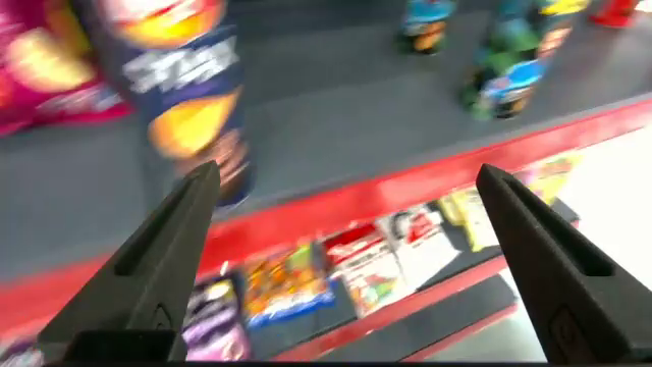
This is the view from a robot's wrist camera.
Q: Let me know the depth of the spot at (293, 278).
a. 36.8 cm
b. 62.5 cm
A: b. 62.5 cm
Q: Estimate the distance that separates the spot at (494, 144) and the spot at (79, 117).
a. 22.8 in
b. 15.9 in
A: b. 15.9 in
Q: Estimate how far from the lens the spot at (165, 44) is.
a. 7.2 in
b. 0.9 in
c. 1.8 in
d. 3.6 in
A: a. 7.2 in
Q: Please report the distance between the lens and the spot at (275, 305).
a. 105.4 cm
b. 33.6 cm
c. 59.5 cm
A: c. 59.5 cm
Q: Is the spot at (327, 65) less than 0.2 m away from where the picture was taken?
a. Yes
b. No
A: b. No
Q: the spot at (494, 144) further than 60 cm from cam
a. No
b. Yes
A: a. No
